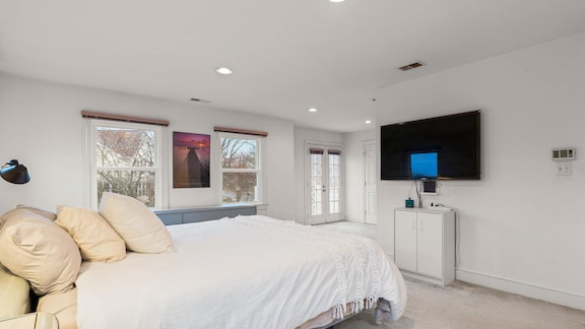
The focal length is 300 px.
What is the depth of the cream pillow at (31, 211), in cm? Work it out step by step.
Opposite edges: (0, 219), (55, 214)
True size ≈ 37.7 cm
Apparent size = √((55 - 0)² + (219 - 214)²) = 55 px
Distance = focal length × true size / apparent size = 300 × 37.7 / 55 = 205.6 cm
